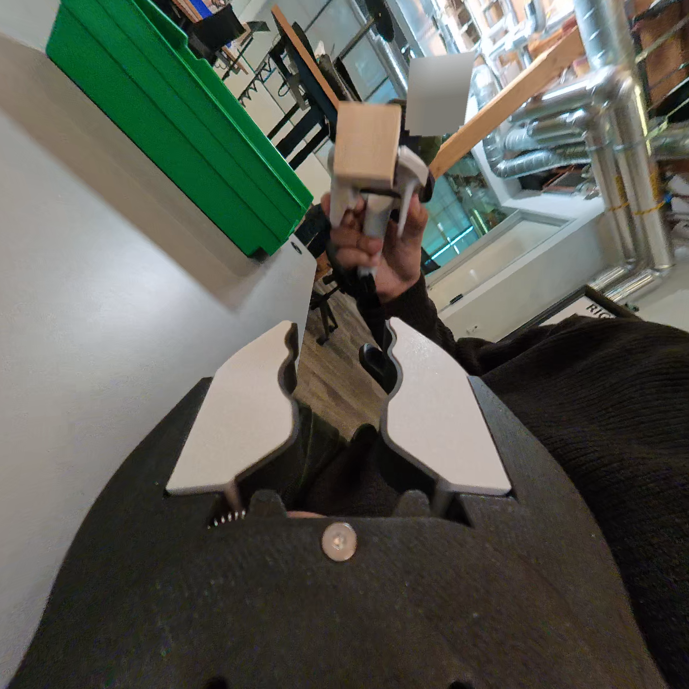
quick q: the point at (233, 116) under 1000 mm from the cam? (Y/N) Y
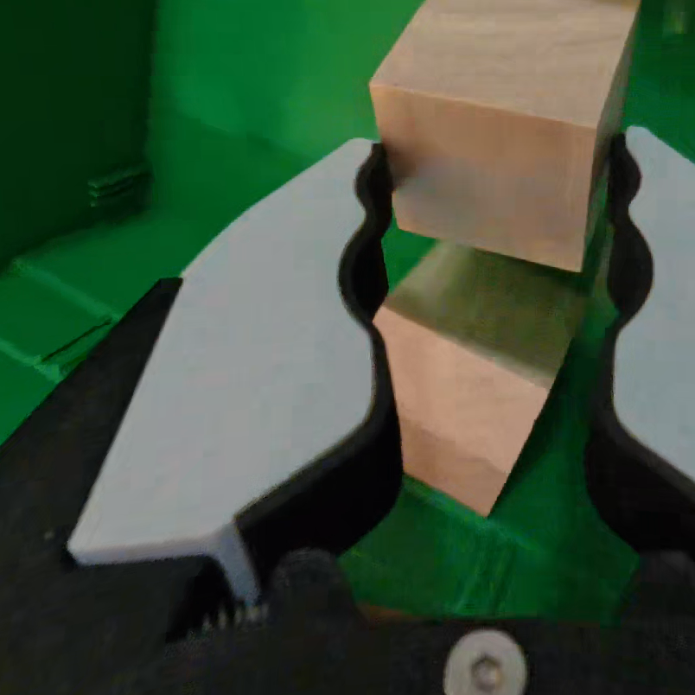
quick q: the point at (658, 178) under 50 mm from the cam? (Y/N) N
